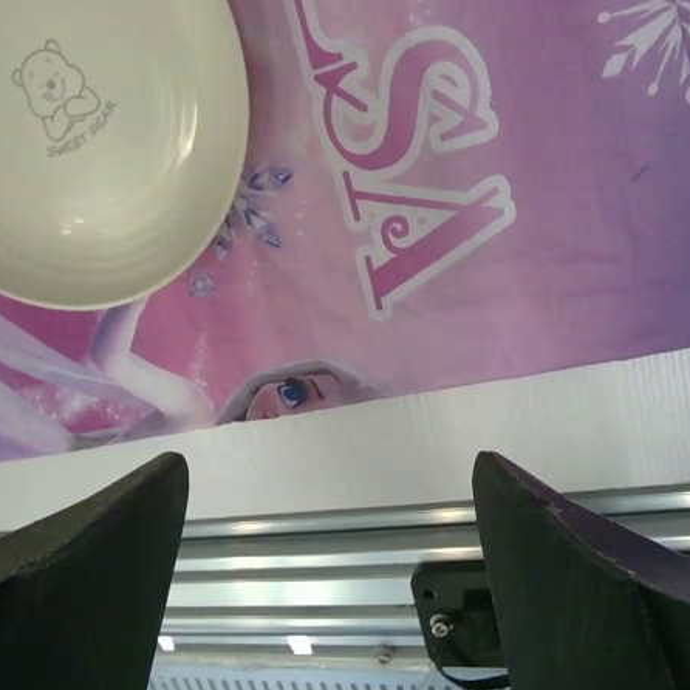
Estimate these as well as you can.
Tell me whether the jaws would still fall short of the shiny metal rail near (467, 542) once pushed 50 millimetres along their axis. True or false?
true
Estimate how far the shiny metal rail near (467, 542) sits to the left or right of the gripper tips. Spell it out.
seventy-five millimetres to the right
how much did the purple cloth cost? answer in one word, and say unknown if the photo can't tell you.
unknown
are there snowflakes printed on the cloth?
yes, there are
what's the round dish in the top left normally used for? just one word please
eating
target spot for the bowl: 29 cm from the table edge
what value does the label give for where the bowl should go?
the label says 29 cm from the table edge.
